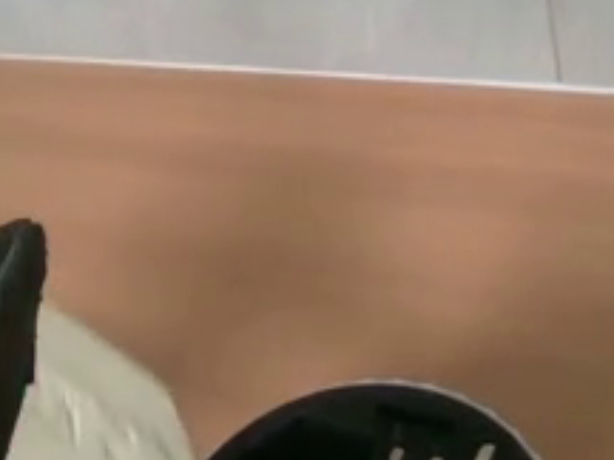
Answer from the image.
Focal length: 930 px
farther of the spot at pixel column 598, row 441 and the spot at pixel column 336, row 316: spot at pixel column 336, row 316
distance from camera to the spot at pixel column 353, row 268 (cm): 66.8
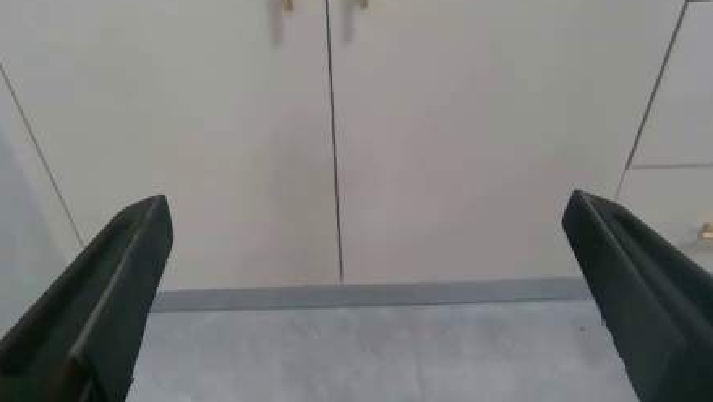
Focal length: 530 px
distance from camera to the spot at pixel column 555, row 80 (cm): 68.0
